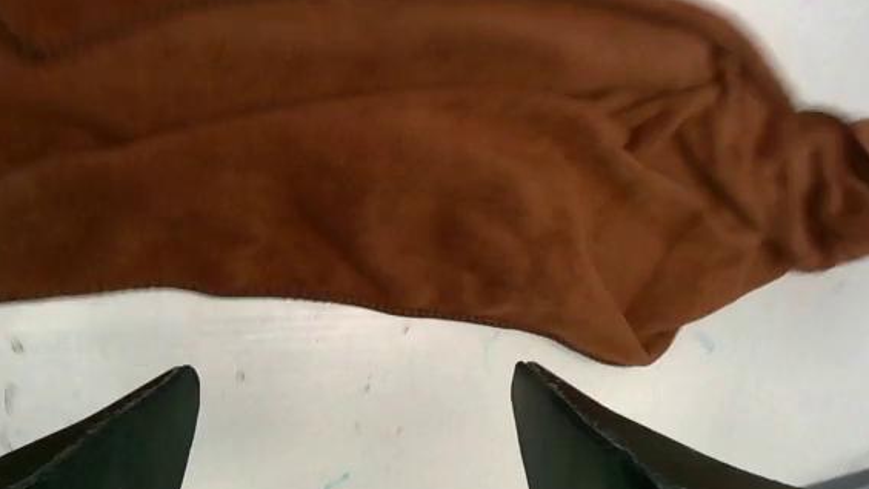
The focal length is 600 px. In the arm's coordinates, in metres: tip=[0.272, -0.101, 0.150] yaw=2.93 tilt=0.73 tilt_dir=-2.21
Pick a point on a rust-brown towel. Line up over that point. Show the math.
Rust-brown towel: at (193, 97)
Spot straight below the gripper: (262, 269)
Error right in the image ≈ -0.026 m
Error up in the image ≈ 0.074 m
Image right, in the arm's axes = (cos(yaw), sin(yaw)) = (cos(2.93), sin(2.93)) = (-0.978, 0.210)
Image up, in the arm's axes = (-sin(yaw), cos(yaw)) = (-0.210, -0.978)
Move = error right × image right + error up × image up = -0.026 × (-0.978, 0.210) + 0.074 × (-0.210, -0.978) = (0.010, -0.078) m
Target = tip + move = (0.272, -0.101) + (0.010, -0.078) = (0.282, -0.179) m
Distance to move = √(0.010² + (-0.078)²) = 0.079 m
Lined up to begin with (within 0.02 m)? 0.079 ≥ 0.02, so no
